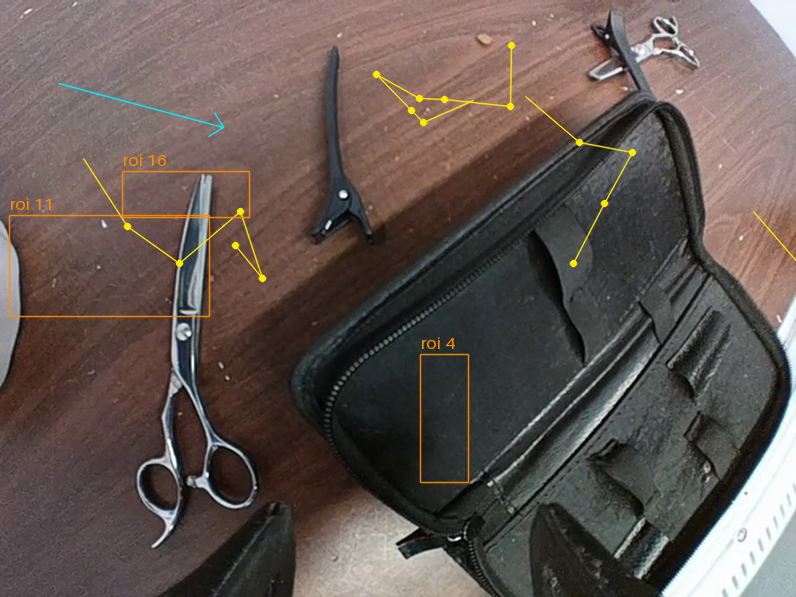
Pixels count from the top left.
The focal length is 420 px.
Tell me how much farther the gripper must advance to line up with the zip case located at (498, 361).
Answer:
67 millimeters.
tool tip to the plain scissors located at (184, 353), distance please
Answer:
120 millimeters.
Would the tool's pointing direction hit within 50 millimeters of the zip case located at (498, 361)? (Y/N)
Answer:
Y.
